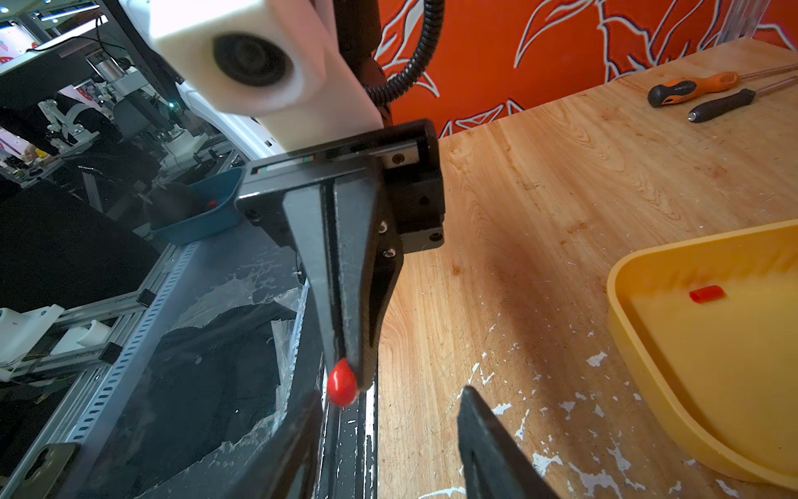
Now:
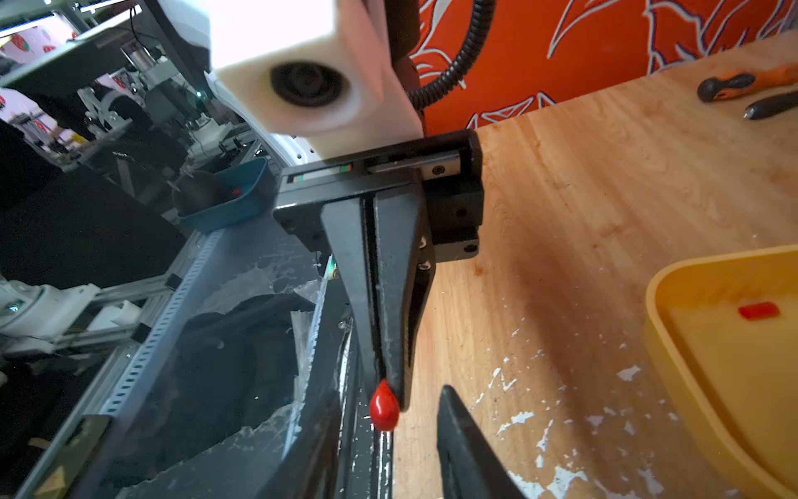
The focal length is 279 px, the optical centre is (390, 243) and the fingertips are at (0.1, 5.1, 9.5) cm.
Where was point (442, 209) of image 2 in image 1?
[405, 199]
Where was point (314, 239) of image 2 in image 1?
[280, 233]
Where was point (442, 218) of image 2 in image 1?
[406, 207]
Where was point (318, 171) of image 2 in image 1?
[282, 163]
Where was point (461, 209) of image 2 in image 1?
[423, 197]
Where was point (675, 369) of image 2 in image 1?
[635, 351]
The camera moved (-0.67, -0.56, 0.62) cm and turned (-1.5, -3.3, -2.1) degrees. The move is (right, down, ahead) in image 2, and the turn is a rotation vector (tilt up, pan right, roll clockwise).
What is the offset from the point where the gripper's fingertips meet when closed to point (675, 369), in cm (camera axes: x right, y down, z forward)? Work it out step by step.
Same point in image 1: (635, 351)
Lens distortion: small
With the camera's turn undone = (635, 351) rotated by (1.5, 3.3, 2.1) degrees = (658, 358)
Shift in x = 658 - 675 = -17 px
Pixels from centre = 658 - 390 = 268 px
Depth = (focal length * move right - pixels from centre * move ahead) / shift = (279 * (-0.67) - 268 * 0.62) / (-17) = (-186.93 - 166.16) / (-17) = -353.09 / (-17) = 20.8 cm
Right of the camera ≈ 21.3 cm
Down from the camera ≈ 8.8 cm
From the fingertips = (right, down, depth) - fingertips = (21.3, 8.8, 20.8) - (0.1, 5.1, 9.5) = (21.2, 3.7, 11.3) cm
Is that point where the fingertips would close? no
